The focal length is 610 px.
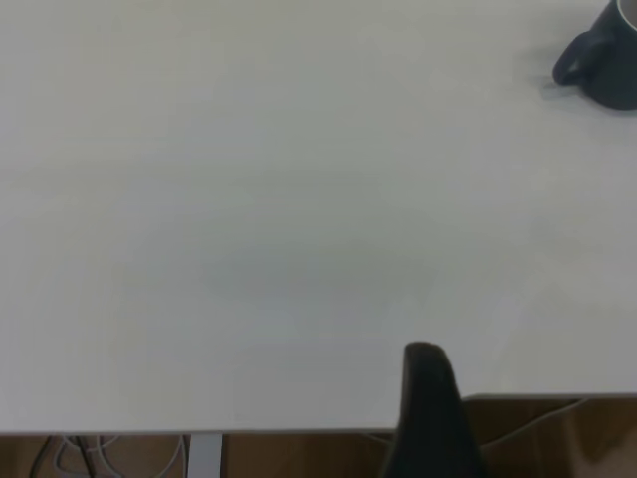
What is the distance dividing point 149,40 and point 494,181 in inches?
14.39

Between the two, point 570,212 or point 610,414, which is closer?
point 570,212

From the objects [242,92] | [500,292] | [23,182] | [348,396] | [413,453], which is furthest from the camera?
[242,92]

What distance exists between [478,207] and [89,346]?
0.344 metres

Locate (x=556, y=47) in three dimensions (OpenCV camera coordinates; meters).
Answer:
(0.233, -0.201, 0.621)

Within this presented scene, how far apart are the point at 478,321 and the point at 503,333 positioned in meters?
0.021

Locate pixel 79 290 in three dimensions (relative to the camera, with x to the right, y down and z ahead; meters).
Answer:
(-0.201, 0.036, 0.501)

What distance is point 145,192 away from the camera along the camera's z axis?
0.541 meters

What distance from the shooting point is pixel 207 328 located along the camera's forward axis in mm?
489

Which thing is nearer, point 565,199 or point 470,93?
point 565,199

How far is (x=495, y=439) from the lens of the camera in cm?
137.3

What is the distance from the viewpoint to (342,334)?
1.603ft

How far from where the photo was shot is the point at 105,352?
0.480 m

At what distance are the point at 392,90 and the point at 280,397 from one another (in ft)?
1.028

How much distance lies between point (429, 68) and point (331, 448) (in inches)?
40.66

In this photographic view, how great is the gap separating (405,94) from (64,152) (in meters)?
0.322

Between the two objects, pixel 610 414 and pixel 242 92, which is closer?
pixel 242 92

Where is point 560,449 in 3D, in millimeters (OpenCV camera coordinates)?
(522, 451, 1364)

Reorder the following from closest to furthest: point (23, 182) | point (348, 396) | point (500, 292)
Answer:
1. point (348, 396)
2. point (500, 292)
3. point (23, 182)

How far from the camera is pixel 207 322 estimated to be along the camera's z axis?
19.33 inches

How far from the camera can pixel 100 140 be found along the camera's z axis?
0.563 metres

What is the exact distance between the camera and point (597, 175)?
55.7cm

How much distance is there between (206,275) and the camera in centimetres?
50.8
